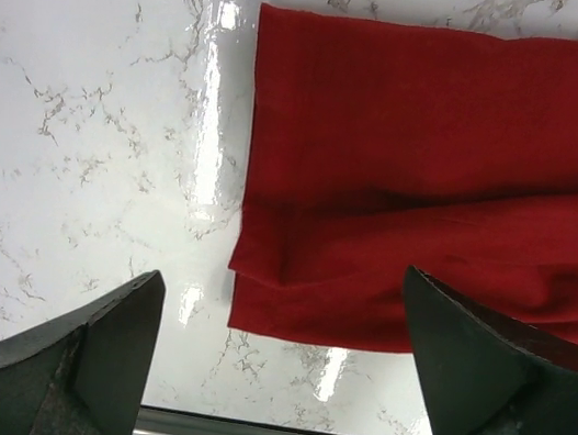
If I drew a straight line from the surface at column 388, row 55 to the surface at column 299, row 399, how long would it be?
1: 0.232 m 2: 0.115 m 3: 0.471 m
1
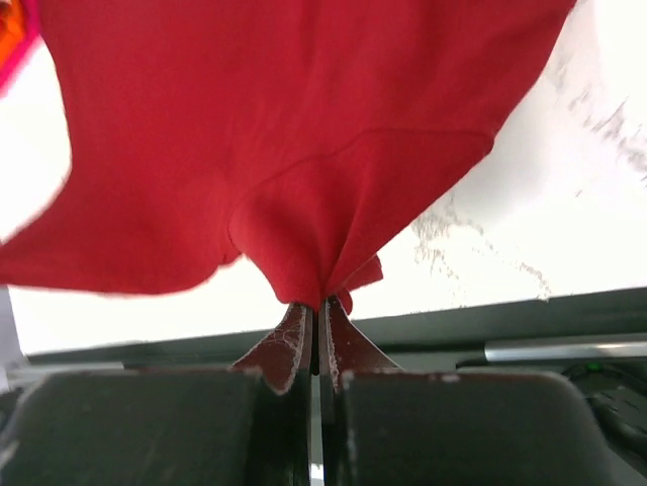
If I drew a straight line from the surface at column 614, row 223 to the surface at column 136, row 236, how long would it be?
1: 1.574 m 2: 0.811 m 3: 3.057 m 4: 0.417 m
4
